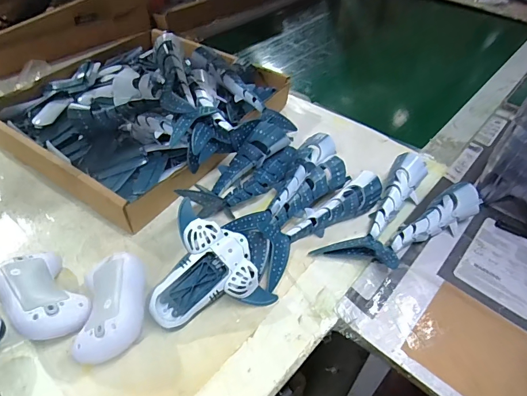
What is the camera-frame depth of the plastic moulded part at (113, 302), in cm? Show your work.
Edge pixels: (124, 252), (101, 363)
Real span across the line of sight: about 11.6 cm
Span in the image = sqrt((124 - 101)^2 + (363 - 252)^2) = 113 px
Focal length: about 380 px
Depth = focal length * real span / span in the image = 380 * 11.6 / 113 = 39.0 cm
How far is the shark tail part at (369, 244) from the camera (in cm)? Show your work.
Edge pixels: (421, 154), (330, 254)
Real span across the line of sight: about 18.0 cm
Span in the image = sqrt((421 - 330)^2 + (254 - 154)^2) = 135 px
Depth = focal length * real span / span in the image = 380 * 18.0 / 135 = 50.7 cm
